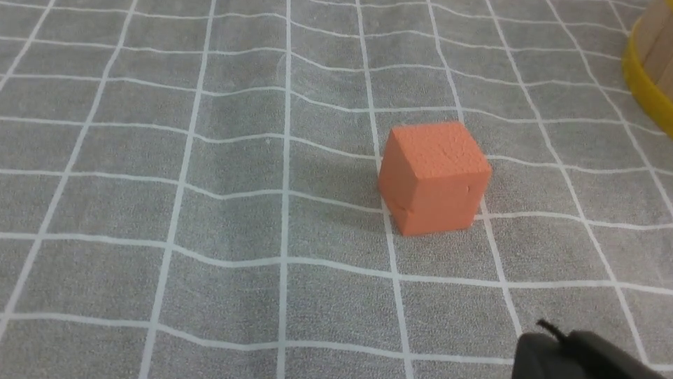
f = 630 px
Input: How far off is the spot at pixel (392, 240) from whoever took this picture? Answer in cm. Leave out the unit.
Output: 28.1
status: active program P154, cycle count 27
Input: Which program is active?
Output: P154
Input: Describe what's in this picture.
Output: An orange-red block sits on a grey cloth with a white grid, with part of a yellow-rimmed object at the top right and a dark gripper tip at the bottom right.
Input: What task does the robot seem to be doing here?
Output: It may be about to pick up the block, but a single frame doesn't confirm the task.
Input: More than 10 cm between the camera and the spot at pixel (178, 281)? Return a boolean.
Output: True
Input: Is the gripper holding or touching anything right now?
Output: No, the dark gripper tip at the bottom edge looks empty and isn't touching anything visible.
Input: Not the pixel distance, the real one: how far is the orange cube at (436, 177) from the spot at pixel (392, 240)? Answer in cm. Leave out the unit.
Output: 3.5
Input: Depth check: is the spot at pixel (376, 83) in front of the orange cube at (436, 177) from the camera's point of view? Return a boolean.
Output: False
